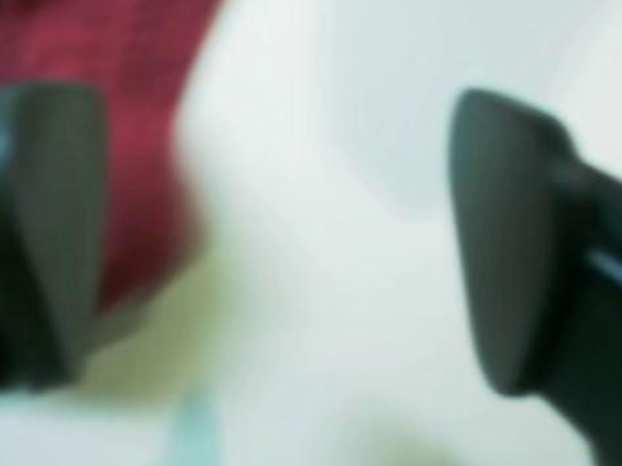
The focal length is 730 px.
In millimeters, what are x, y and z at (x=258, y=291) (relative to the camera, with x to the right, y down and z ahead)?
(-15, 16, 199)

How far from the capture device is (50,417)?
7.18 inches

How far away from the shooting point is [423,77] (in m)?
0.22

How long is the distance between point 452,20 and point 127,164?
4.20 inches

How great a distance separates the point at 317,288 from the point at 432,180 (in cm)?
4.7

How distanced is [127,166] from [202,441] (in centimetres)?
7.5

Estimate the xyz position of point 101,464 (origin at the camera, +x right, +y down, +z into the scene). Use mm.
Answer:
(-53, 58, 184)

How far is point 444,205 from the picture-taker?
0.21m

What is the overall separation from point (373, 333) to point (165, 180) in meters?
0.07

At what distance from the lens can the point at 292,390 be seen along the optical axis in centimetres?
19.8

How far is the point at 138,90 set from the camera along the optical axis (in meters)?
0.20

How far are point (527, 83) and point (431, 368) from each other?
0.09 meters

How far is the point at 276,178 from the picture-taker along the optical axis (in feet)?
0.67

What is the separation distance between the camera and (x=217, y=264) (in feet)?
0.65

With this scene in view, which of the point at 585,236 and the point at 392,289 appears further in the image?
the point at 392,289

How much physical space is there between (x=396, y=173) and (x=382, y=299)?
0.04 m

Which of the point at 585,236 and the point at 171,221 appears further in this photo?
the point at 171,221

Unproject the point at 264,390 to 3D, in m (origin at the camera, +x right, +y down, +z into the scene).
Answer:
(-0.013, 0.042, 0.197)

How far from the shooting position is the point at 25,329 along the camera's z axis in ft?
0.28

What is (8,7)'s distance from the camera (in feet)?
0.65
